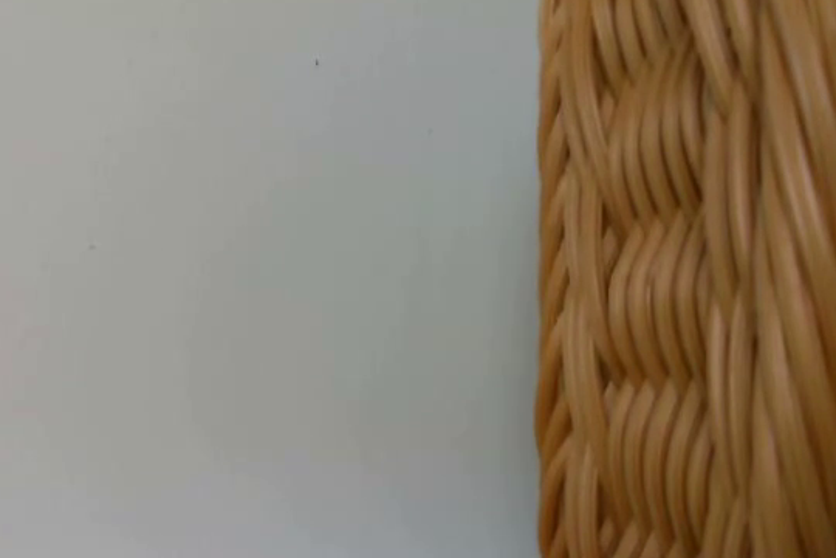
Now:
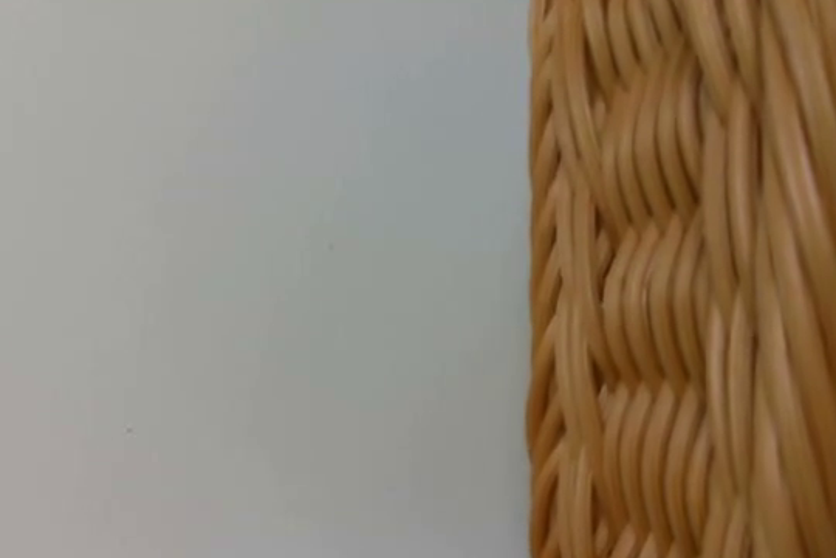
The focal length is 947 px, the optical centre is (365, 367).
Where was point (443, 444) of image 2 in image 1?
[423, 286]
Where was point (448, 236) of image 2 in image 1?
[441, 61]
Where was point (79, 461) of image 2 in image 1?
[32, 276]
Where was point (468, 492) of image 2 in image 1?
[446, 337]
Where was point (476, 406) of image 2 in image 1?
[460, 249]
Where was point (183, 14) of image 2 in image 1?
out of view
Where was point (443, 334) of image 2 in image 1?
[430, 169]
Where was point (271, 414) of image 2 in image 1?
[242, 242]
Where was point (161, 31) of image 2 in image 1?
out of view
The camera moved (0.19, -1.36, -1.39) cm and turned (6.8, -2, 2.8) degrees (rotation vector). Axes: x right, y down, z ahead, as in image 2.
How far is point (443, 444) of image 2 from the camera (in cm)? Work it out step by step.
In image 1: (423, 286)
Lens distortion: small
With the camera's turn undone = (423, 286) rotated by (-6.8, 2, -2.8) degrees = (455, 395)
Parallax in y = 395 − 444 = -49 px
Pixels from centre = 395 − 367 = 28 px
Depth = (focal length × move down − pixels from centre × move ahead) / parallax = (947 × (-1.36) − 28 × (-1.39)) / (-49) = (-1287.92 − (-38.92)) / (-49) = -1249 / (-49) = 25.5 cm
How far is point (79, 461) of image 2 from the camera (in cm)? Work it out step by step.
In image 1: (32, 276)
Lens distortion: small
With the camera's turn undone = (32, 276) rotated by (-6.8, 2, -2.8) degrees = (69, 404)
Parallax in y = 404 − 461 = -57 px
Pixels from centre = 404 − 367 = 37 px
Depth = (focal length × move down − pixels from centre × move ahead) / parallax = (947 × (-1.36) − 37 × (-1.39)) / (-57) = (-1287.92 − (-51.43)) / (-57) = -1236.49 / (-57) = 21.7 cm
